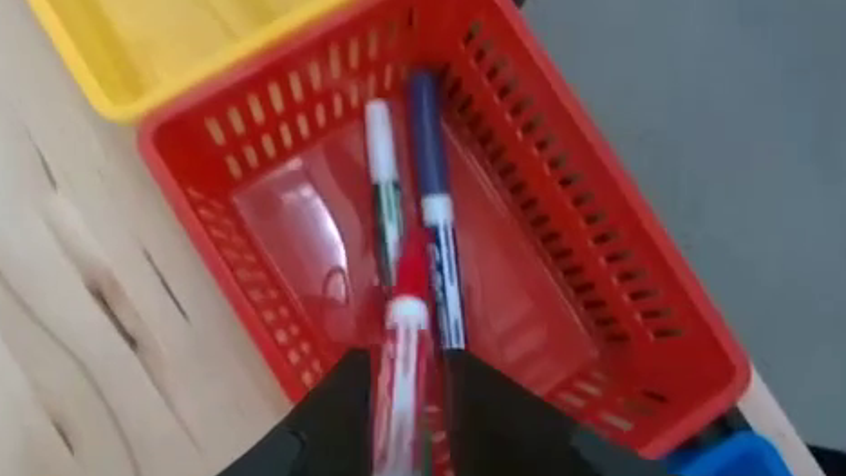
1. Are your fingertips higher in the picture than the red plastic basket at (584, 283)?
no
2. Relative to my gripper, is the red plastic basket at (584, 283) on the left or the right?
right
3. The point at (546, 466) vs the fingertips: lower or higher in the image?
lower
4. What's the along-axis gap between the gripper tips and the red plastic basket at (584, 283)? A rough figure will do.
0.10 m
